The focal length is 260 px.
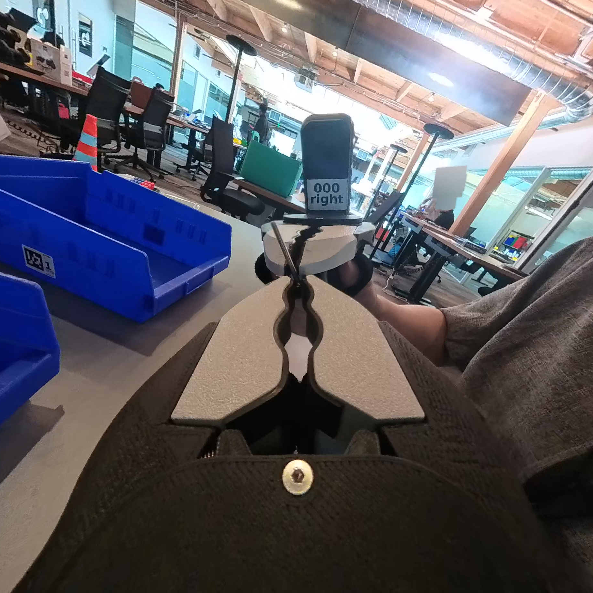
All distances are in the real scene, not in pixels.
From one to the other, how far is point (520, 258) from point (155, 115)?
17.914ft

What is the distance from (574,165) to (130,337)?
567.2cm

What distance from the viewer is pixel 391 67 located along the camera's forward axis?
140.57 inches

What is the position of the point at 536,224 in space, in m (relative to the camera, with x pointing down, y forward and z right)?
(-1.165, 4.172, 3.900)

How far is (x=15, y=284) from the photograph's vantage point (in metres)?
0.180

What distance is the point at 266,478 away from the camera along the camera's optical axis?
4.9cm

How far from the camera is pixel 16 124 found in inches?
127.27

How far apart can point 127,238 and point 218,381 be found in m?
0.528

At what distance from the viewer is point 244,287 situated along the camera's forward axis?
501 millimetres

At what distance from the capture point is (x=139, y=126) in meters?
3.118

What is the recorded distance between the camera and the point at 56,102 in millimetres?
2234

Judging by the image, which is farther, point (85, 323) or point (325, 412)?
point (85, 323)

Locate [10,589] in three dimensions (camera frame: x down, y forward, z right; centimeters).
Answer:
(15.3, 13.6, -14.9)

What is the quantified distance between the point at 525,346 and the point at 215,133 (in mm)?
2521

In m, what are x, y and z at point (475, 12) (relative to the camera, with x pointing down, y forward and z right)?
(-3.087, 2.830, 1.949)

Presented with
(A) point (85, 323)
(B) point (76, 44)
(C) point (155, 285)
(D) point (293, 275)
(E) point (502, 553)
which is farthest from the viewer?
(B) point (76, 44)

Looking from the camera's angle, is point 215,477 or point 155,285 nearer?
point 215,477

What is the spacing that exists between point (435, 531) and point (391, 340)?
0.051m

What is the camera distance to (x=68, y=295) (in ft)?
1.060

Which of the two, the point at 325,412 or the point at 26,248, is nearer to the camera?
the point at 325,412

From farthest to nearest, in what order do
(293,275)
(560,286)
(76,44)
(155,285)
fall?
(76,44), (155,285), (560,286), (293,275)

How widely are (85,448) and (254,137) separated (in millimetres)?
2116

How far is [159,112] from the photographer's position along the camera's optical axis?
10.533 feet
